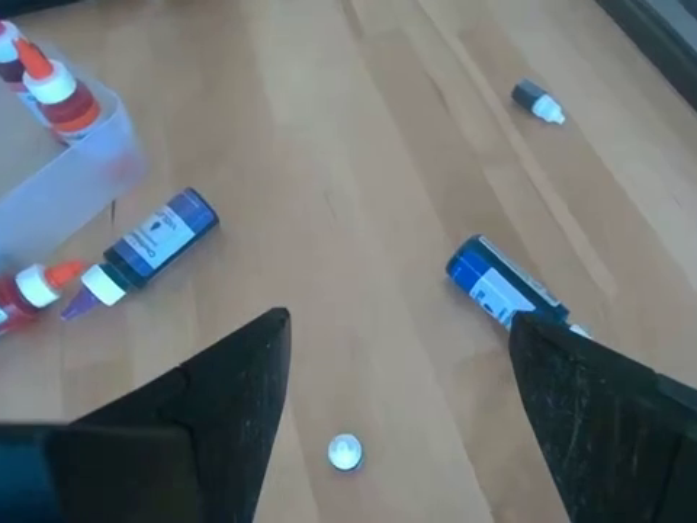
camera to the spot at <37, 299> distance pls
~319 millimetres.
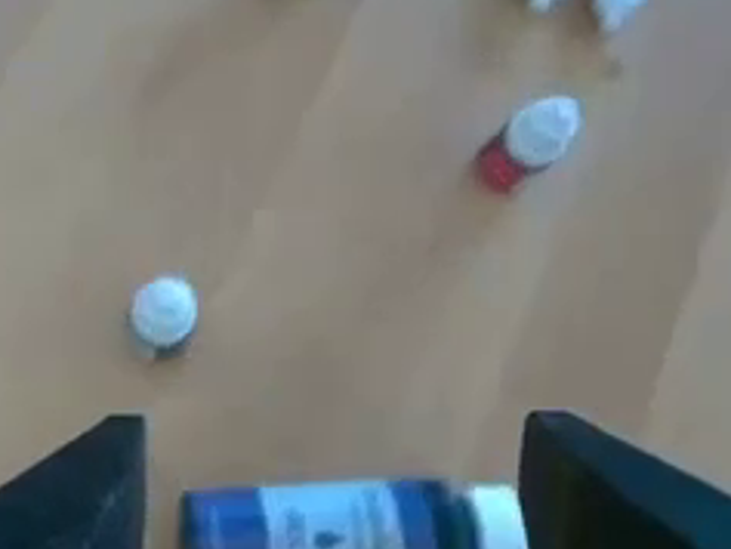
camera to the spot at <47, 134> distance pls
~308 millimetres.
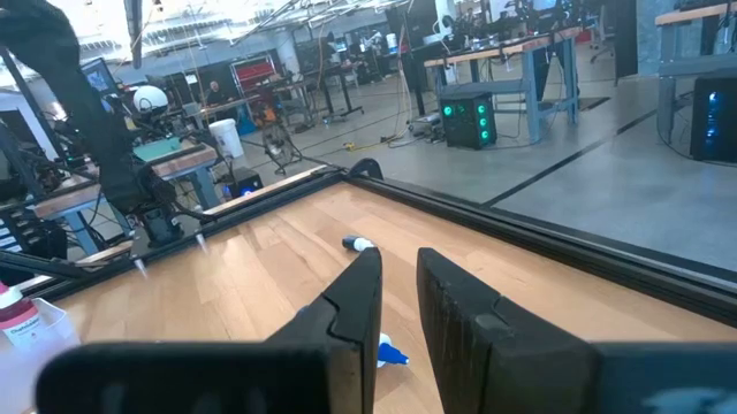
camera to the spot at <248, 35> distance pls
~4063 millimetres.
